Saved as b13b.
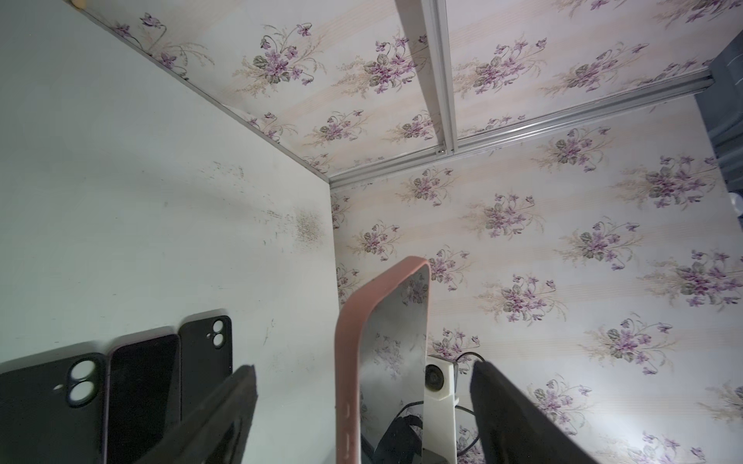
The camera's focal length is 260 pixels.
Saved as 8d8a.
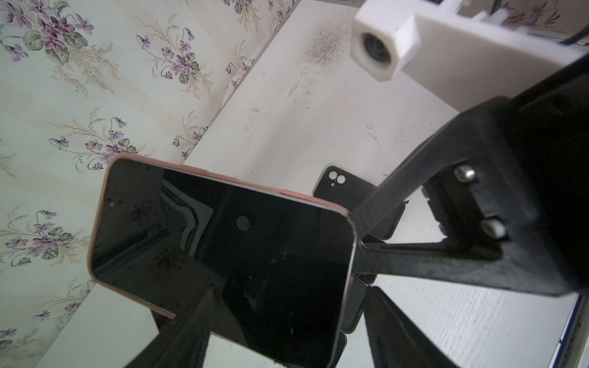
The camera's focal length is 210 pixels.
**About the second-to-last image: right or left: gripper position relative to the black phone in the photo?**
Right

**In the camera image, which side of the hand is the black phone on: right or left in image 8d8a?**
Left

